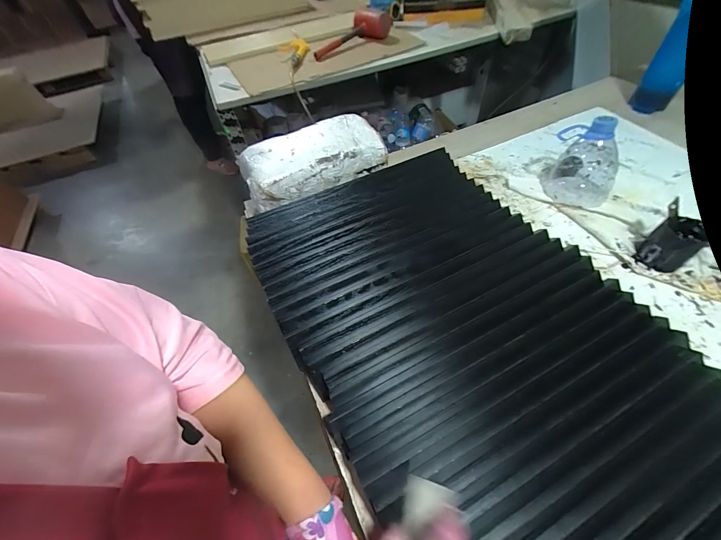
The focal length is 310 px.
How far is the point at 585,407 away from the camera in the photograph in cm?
32.0

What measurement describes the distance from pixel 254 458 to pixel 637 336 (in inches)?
17.16

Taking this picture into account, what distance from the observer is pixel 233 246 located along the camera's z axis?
1891 mm

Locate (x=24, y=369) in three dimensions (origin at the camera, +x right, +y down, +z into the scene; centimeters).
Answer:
(-15.4, 4.6, 14.3)

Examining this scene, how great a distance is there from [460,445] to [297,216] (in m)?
0.397

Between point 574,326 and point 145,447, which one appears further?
point 574,326

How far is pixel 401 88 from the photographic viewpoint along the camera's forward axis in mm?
1632

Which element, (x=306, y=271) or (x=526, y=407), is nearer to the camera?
(x=526, y=407)

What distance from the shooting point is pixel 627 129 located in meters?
0.655

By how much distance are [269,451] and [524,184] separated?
0.593 meters

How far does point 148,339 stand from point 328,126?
47.8cm

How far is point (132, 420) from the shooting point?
0.175m

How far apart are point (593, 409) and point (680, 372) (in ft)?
0.374

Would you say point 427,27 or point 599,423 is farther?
point 427,27

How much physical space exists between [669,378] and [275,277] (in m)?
0.481

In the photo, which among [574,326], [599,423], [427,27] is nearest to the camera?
[599,423]

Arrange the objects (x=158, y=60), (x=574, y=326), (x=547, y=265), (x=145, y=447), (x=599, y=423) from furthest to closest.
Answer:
(x=158, y=60) → (x=547, y=265) → (x=574, y=326) → (x=599, y=423) → (x=145, y=447)

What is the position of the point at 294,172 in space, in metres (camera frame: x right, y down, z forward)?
(-0.110, -0.163, 0.519)

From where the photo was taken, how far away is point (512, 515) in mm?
273

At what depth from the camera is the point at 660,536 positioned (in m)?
0.260

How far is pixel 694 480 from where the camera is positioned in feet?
0.922

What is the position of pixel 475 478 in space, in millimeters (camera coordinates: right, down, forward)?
(107, 195, 291)

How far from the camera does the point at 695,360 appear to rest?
347mm
